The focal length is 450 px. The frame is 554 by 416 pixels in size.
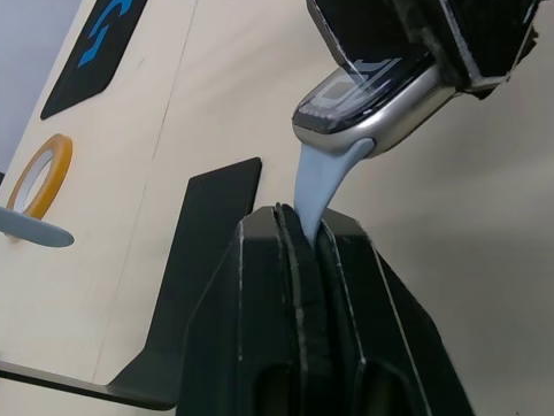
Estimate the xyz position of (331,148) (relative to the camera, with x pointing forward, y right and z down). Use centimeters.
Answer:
(7.5, 0.9, -1.0)

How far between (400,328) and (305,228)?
2.3 cm

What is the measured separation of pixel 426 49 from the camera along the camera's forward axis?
6.7 cm

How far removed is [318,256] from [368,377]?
0.021 meters

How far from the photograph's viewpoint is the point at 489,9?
0.062 m

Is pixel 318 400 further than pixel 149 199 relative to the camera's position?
No

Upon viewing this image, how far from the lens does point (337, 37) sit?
90 millimetres

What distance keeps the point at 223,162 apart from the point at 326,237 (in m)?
0.202

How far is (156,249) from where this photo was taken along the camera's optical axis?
0.280 metres

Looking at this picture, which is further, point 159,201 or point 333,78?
point 159,201

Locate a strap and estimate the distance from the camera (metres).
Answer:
[322, 176], 0.077 metres

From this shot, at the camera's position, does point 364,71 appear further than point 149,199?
No

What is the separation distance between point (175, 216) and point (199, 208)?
2.6cm

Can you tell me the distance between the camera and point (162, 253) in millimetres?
274

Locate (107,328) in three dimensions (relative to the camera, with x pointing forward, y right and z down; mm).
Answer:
(286, -108, 76)

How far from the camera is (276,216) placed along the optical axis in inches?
3.14

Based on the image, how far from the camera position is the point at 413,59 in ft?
0.225

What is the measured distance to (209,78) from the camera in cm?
32.5
